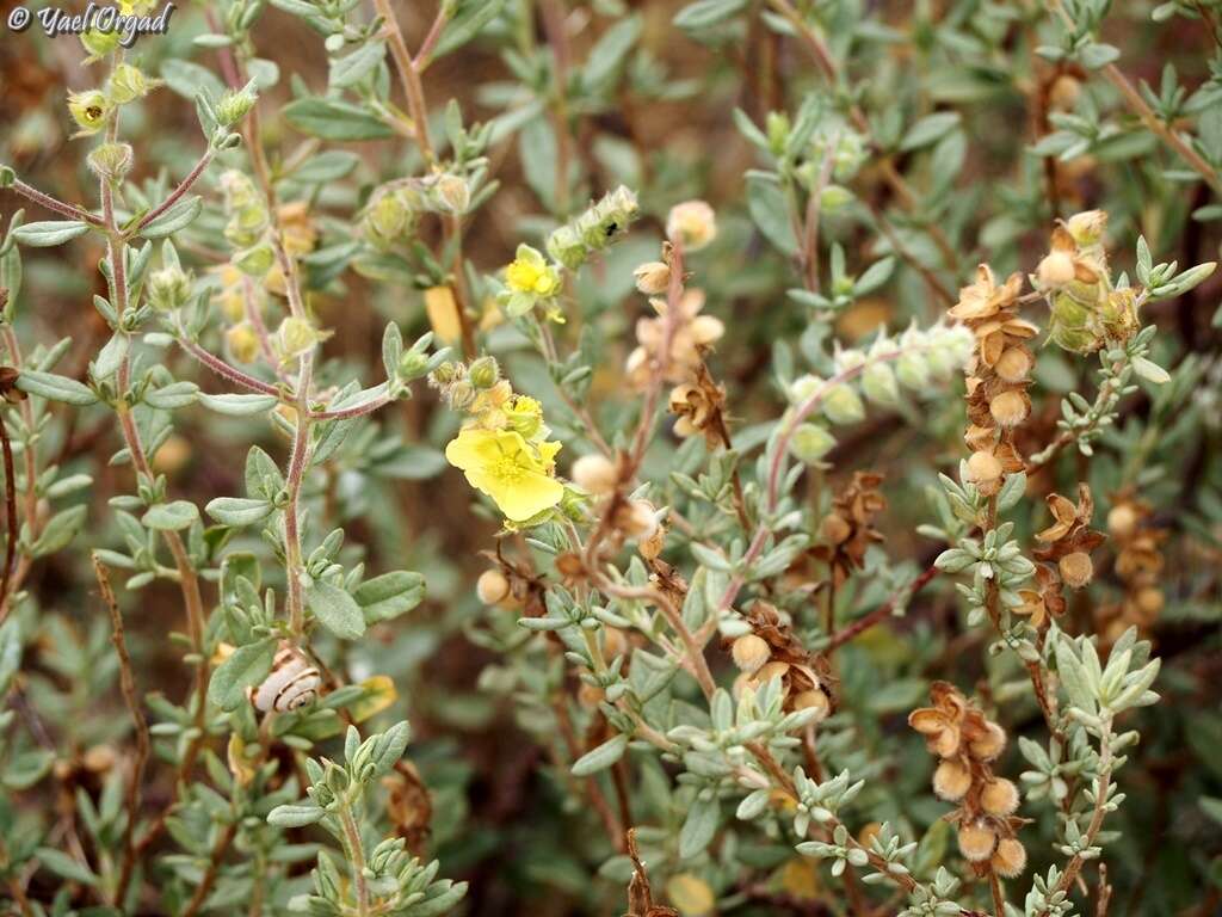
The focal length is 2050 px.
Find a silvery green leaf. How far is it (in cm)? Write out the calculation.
Pixel: (55, 388)
Opposite edges: (17, 376), (97, 399)
Span in pixels = sqrt((97 - 17)^2 + (399 - 376)^2) = 83 px
True span ≈ 1.0 cm
Distance = focal length * true span / span in pixels = 2050 * 1.0 / 83 = 24.7 cm
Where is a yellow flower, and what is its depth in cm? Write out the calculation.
Pixel: (507, 471)
Opposite edges: (454, 439), (559, 502)
Span in pixels = sqrt((559 - 454)^2 + (502 - 439)^2) = 122 px
True span ≈ 1.5 cm
Distance = focal length * true span / span in pixels = 2050 * 1.5 / 122 = 25.2 cm
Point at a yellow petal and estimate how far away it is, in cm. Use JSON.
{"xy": [526, 497], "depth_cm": 24.2}
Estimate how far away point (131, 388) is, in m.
0.260
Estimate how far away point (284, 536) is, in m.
0.253
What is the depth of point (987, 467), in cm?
24.4
